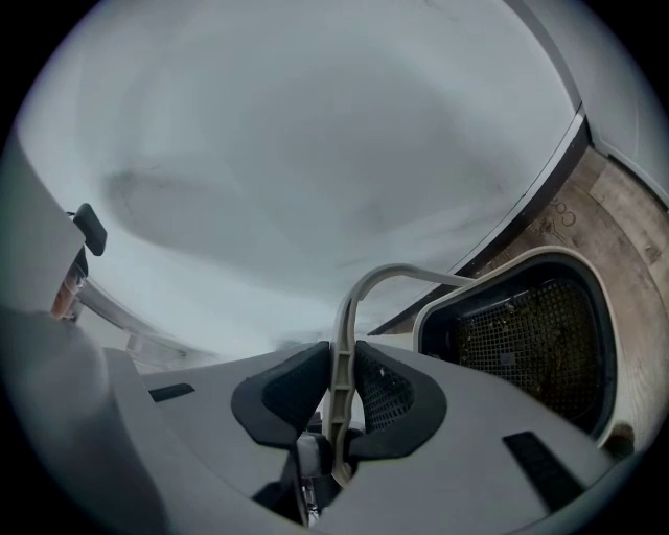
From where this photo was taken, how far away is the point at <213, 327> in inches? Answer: 27.1 inches.
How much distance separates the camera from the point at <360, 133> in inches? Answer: 5.6 inches.
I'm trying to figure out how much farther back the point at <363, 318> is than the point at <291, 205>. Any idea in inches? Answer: 15.5 inches.
